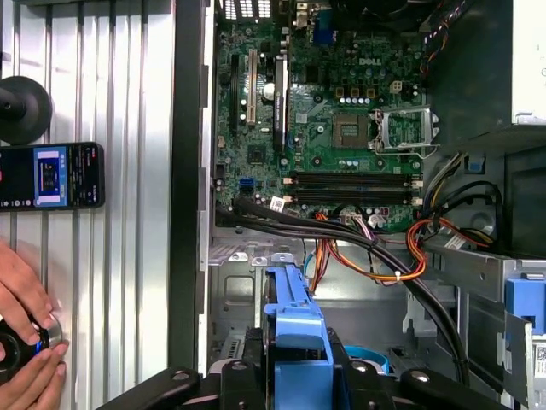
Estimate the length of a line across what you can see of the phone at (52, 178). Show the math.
Real size ~ 7.8 cm
Edges: (51, 144), (53, 209)
Size in the image = sqrt((53 - 51)**2 + (209 - 144)**2) = 65 px
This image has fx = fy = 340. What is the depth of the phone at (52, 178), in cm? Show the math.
Depth = focal length * real size / size in the image = 340 * 7.8 / 65 = 40.8 cm
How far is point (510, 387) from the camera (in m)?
0.243
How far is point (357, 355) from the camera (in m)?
0.297
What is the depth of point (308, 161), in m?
0.399
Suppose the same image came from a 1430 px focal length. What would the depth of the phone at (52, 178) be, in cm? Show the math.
Depth = focal length * real size / size in the image = 1430 * 7.8 / 65 = 171.6 cm
